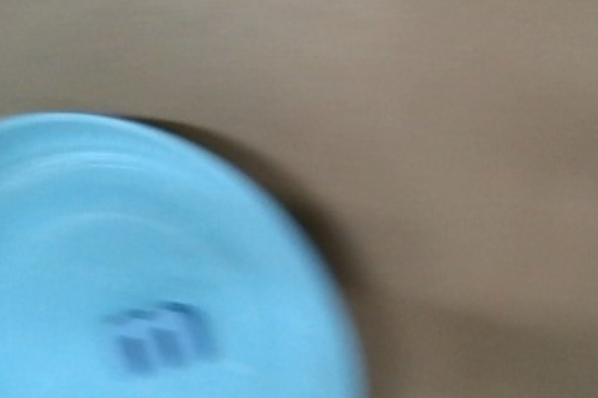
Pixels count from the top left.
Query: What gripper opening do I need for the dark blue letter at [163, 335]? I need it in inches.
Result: Approximately 1.0in.
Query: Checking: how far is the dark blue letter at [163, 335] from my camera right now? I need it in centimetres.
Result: Approximately 27.1cm.
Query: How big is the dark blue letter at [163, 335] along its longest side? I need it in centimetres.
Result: Approximately 3.8cm.
